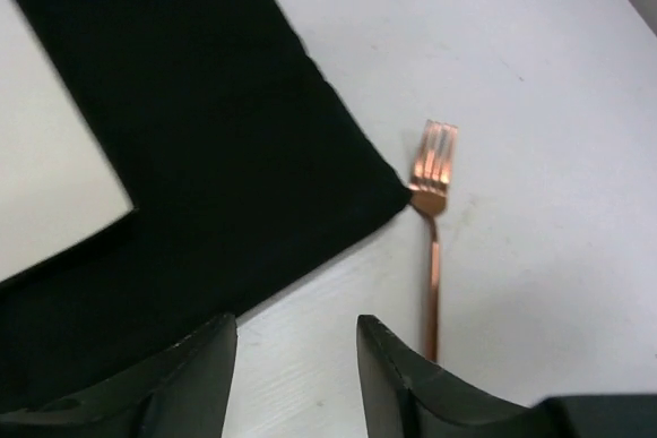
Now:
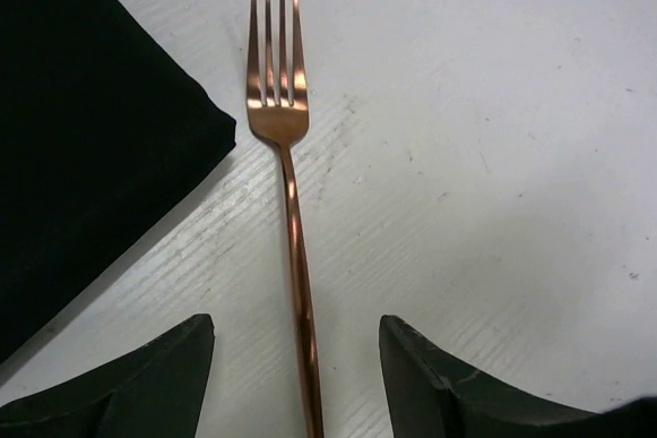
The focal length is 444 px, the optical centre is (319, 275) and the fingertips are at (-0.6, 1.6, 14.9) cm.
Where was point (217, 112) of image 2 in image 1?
[398, 186]
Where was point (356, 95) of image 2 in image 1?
[477, 195]
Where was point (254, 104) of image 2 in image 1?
[414, 187]
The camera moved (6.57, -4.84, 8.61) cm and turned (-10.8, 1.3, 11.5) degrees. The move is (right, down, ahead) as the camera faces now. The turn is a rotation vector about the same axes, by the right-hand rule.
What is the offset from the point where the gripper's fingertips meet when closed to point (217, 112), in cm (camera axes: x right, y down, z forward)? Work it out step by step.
Match in image 1: (398, 186)
Lens distortion: small
Corrected for the turn = (398, 186) rotated by (10.8, -1.3, -11.5) degrees = (363, 81)
Parallax in x = 363 - 217 = 146 px
Pixels from centre = 363 - 319 = 44 px
Depth = (focal length * move right - pixels from centre * move ahead) / parallax = (444 * 6.57 - 44 * 8.61) / 146 = (2917.08 - 378.84) / 146 = 2538.24 / 146 = 17.4 cm
Right of the camera = (x - centre x) * depth / focal length = (217 - 319) * 17.4 / 444 = -4.0 cm
Down from the camera = (y - centre y) * depth / focal length = (112 - 275) * 17.4 / 444 = -6.4 cm
Offset = (right, down, depth) - fingertips = (-4.0, -6.4, 17.4) - (-0.6, 1.6, 14.9) = (-3.4, -8.0, 2.5) cm
Between the fingers? no
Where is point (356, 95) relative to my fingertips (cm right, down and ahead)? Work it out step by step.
Match in image 1: (477, 195)
Lens distortion: small
Corrected for the turn = (477, 195) rotated by (10.8, -1.3, -11.5) degrees = (446, 75)
Parallax in x = 446 - 356 = 90 px
Pixels from centre = 446 - 319 = 127 px
Depth = (focal length * move right - pixels from centre * move ahead) / parallax = (444 * 6.57 - 127 * 8.61) / 90 = (2917.08 - 1093.47) / 90 = 1823.61 / 90 = 20.3 cm
Right of the camera = (x - centre x) * depth / focal length = (356 - 319) * 20.3 / 444 = 1.7 cm
Down from the camera = (y - centre y) * depth / focal length = (95 - 275) * 20.3 / 444 = -8.2 cm
Offset = (right, down, depth) - fingertips = (1.7, -8.2, 20.3) - (-0.6, 1.6, 14.9) = (2.3, -9.8, 5.4) cm
Between the fingers? no
